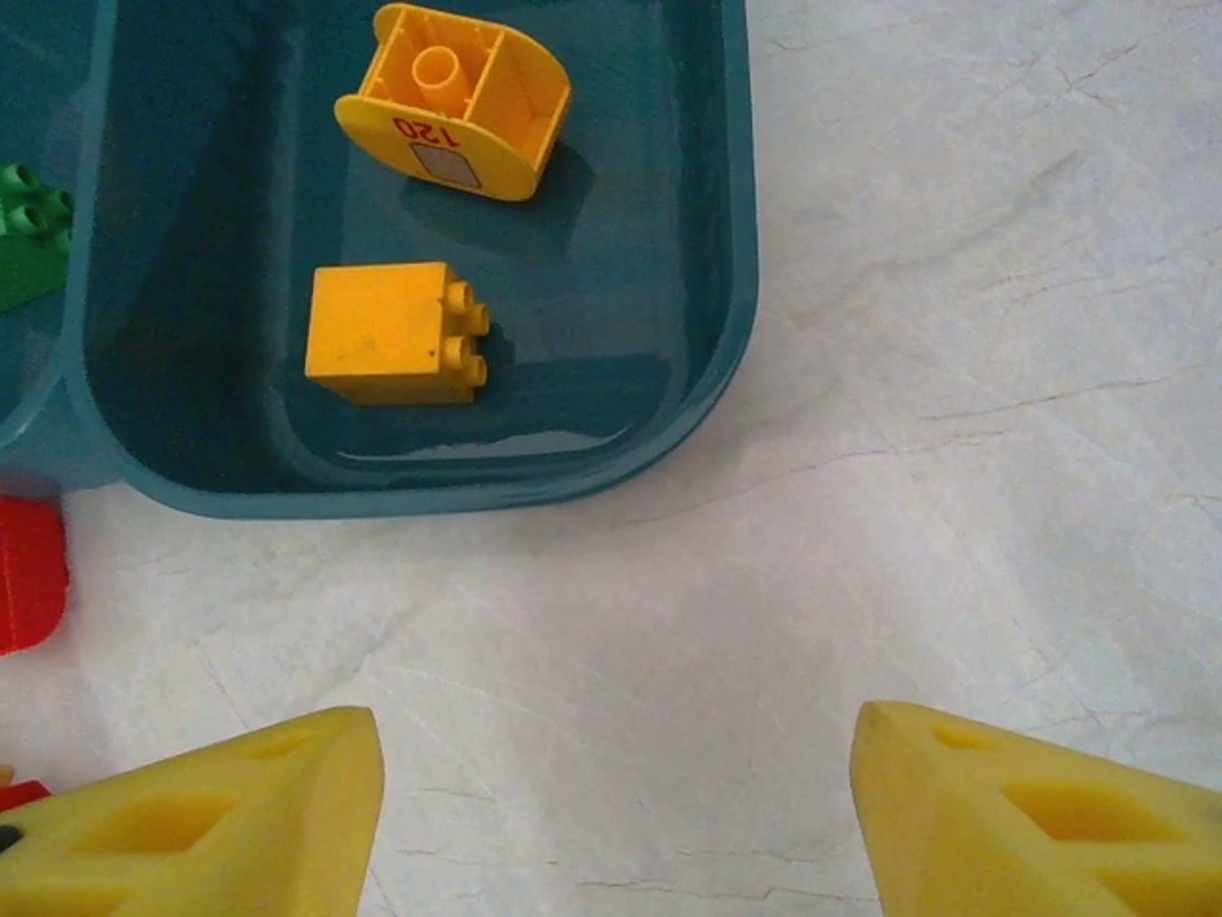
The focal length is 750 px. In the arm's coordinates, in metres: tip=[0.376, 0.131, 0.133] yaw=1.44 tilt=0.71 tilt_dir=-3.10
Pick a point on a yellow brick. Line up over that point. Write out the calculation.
Yellow brick: at (396, 329)
Where the gripper would land: (675, 687)
Gap right in the picture ≈ -0.069 m
Gap up in the picture ≈ 0.095 m
Picture right, in the arm's axes = (cos(yaw), sin(yaw)) = (cos(1.44), sin(1.44)) = (0.130, 0.991)
Picture up, in the arm's axes = (-sin(yaw), cos(yaw)) = (-0.991, 0.130)
Move = gap right × picture right + gap up × picture up = -0.069 × (0.130, 0.991) + 0.095 × (-0.991, 0.130) = (-0.103, -0.056) m
Goal = tip + move = (0.376, 0.131) + (-0.103, -0.056) = (0.273, 0.075) m
Length of the move = √((-0.103)² + (-0.056)²) = 0.117 m
Already lined up (within 0.02 m)? 0.117 ≥ 0.02, so no
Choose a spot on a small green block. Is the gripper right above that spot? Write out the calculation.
Small green block: at (35, 211)
Where the gripper would land: (675, 687)
Gap right in the picture ≈ -0.203 m
Gap up in the picture ≈ 0.152 m
Picture right, in the arm's axes = (cos(yaw), sin(yaw)) = (cos(1.44), sin(1.44)) = (0.130, 0.991)
Picture up, in the arm's axes = (-sin(yaw), cos(yaw)) = (-0.991, 0.130)
Move = gap right × picture right + gap up × picture up = -0.203 × (0.130, 0.991) + 0.152 × (-0.991, 0.130) = (-0.177, -0.181) m
Goal = tip + move = (0.376, 0.131) + (-0.177, -0.181) = (0.199, -0.050) m
Length of the move = √((-0.177)² + (-0.181)²) = 0.253 m
Lined up (within 0.02 m)? 0.253 ≥ 0.02, so no
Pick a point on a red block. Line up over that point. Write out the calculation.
Red block: at (31, 526)
Where the gripper would land: (675, 687)
Gap right in the picture ≈ -0.198 m
Gap up in the picture ≈ 0.050 m
Picture right, in the arm's axes = (cos(yaw), sin(yaw)) = (cos(1.44), sin(1.44)) = (0.130, 0.991)
Picture up, in the arm's axes = (-sin(yaw), cos(yaw)) = (-0.991, 0.130)
Move = gap right × picture right + gap up × picture up = -0.198 × (0.130, 0.991) + 0.050 × (-0.991, 0.130) = (-0.075, -0.190) m
Goal = tip + move = (0.376, 0.131) + (-0.075, -0.190) = (0.301, -0.059) m
Length of the move = √((-0.075)² + (-0.190)²) = 0.204 m
Already lined up (within 0.02 m)? 0.204 ≥ 0.02, so no
